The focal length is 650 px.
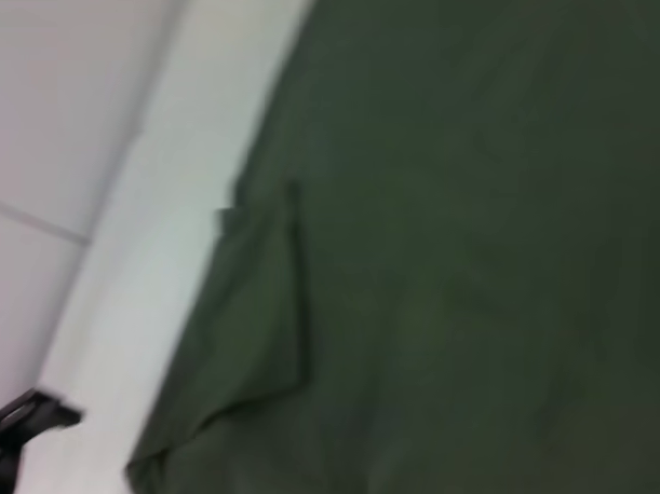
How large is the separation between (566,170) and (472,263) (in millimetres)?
71

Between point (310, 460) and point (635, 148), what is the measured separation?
0.26m

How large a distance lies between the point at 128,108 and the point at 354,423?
2.121 ft

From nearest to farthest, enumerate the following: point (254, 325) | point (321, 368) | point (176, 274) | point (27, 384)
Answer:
point (321, 368) < point (254, 325) < point (176, 274) < point (27, 384)

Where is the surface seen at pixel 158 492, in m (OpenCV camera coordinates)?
(-0.134, 0.192, 0.517)

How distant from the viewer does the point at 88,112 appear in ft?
2.82

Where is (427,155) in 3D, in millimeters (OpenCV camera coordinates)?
(65, -61, 437)

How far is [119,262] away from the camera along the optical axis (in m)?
0.76

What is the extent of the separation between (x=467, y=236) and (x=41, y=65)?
0.65m

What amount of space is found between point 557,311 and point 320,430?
0.17 m

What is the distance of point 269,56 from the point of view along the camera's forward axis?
0.68 m

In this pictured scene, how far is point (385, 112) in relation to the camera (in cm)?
49.2

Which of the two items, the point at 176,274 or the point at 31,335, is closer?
the point at 176,274

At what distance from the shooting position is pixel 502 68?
0.42 meters

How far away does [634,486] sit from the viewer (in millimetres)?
265

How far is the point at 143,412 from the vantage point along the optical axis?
1.933ft

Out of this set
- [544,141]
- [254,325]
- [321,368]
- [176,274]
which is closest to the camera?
[544,141]

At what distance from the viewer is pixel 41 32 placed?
0.81 metres

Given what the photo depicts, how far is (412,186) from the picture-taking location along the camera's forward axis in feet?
1.43

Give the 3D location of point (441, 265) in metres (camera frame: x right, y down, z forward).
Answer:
(0.066, 0.011, 0.388)

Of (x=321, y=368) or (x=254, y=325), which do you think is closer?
(x=321, y=368)

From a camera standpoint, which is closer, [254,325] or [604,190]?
[604,190]

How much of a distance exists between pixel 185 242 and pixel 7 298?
300 millimetres
